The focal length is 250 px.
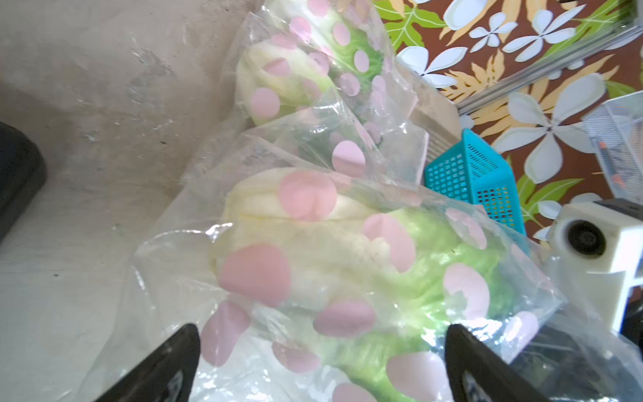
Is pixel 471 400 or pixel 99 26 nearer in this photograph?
pixel 471 400

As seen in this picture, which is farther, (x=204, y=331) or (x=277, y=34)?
(x=277, y=34)

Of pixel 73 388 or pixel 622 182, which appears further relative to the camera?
pixel 622 182

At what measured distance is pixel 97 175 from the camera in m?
0.21

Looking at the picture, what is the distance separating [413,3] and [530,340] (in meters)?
0.58

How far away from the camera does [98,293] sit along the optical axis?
0.647ft

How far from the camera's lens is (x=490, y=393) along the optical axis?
72 millimetres

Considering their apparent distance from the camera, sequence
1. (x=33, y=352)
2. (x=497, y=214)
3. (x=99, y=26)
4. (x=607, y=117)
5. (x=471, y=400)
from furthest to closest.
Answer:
(x=497, y=214) > (x=607, y=117) > (x=99, y=26) > (x=33, y=352) > (x=471, y=400)

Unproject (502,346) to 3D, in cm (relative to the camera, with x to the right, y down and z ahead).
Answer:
(8.9, 6.7, 12.2)

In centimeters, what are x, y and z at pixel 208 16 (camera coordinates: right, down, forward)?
(-13.7, -20.9, 30.3)

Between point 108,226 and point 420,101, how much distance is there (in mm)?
633

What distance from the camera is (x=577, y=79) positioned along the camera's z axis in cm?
61.1

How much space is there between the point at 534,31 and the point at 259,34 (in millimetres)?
670

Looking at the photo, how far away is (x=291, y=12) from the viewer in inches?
11.39

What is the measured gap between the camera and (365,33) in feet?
1.12

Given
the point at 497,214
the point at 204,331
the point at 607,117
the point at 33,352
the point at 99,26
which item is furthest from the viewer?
the point at 497,214

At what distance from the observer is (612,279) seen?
5.37 inches

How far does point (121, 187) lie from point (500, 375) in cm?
27.4

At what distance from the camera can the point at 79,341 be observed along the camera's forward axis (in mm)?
186

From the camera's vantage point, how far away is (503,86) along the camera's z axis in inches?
28.29

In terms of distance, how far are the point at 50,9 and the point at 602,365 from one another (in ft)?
1.49

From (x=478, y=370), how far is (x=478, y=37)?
72.6 centimetres

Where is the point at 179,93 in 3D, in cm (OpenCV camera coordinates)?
(-14.9, -10.6, 26.4)
